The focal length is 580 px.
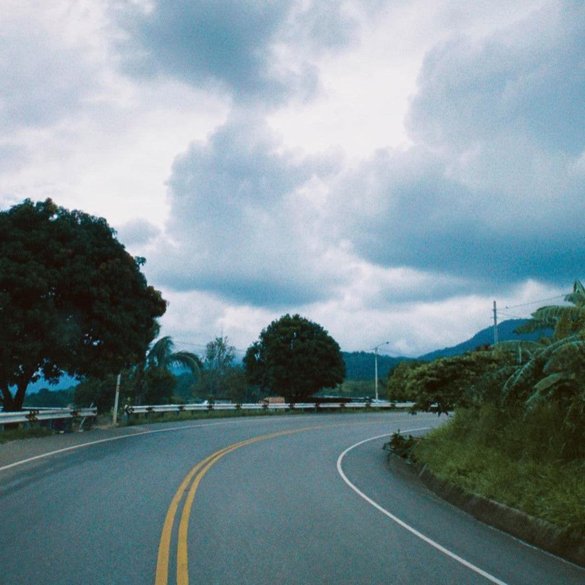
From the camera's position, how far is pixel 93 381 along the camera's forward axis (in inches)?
1912

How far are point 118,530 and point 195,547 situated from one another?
144 cm

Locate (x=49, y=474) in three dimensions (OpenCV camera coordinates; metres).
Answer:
(-5.35, 3.99, 12.82)

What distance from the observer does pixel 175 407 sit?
3675 centimetres

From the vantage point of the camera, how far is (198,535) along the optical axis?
7.77 m

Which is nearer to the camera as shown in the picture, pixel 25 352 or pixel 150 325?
pixel 25 352

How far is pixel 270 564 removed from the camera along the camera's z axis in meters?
6.64

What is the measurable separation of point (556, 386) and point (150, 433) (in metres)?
17.5

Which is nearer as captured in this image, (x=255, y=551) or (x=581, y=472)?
(x=255, y=551)

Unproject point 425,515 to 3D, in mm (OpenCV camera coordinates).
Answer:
(2267, 3809, 9953)

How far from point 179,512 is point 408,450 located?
38.7ft

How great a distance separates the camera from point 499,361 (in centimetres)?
1670

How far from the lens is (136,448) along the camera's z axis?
18.4 metres

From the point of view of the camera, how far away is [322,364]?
52.7 m

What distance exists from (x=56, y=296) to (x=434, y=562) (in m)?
19.9

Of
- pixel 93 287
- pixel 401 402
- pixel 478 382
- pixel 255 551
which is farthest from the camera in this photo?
pixel 401 402

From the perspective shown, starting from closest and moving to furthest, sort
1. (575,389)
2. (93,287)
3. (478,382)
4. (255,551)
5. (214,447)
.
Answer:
(255,551)
(575,389)
(478,382)
(214,447)
(93,287)

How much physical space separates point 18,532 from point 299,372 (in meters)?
44.9

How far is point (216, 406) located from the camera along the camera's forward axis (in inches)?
1642

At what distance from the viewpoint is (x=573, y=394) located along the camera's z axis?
1222 centimetres

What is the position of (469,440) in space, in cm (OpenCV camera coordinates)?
(457, 383, 1510)

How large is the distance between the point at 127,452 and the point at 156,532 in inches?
400

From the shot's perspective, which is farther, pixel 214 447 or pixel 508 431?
pixel 214 447
